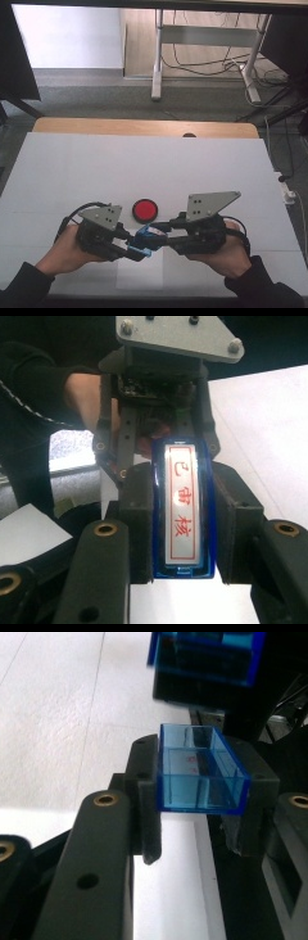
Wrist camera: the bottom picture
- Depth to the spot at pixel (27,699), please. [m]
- The camera is 0.285 m from the spot at pixel (27,699).
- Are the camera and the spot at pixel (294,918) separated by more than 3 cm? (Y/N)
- Y
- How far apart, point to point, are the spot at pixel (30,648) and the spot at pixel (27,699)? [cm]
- It's about 9.7 cm.
